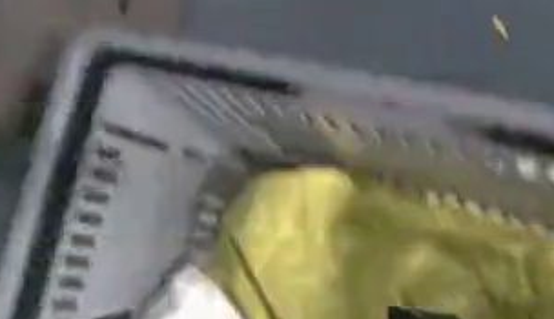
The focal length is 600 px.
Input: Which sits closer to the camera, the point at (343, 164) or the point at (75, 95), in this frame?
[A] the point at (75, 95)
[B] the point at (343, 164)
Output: A
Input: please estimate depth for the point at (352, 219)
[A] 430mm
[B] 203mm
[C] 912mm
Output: A
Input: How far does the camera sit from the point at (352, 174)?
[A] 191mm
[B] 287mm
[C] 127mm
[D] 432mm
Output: D
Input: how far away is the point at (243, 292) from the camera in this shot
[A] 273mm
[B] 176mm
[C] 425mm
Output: C
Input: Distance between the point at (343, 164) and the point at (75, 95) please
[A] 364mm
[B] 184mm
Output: B
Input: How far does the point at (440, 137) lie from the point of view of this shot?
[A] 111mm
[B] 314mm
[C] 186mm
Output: B
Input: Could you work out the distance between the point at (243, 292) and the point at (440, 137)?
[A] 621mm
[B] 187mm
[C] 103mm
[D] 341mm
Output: B
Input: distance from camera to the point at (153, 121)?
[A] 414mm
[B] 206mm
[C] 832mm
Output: A
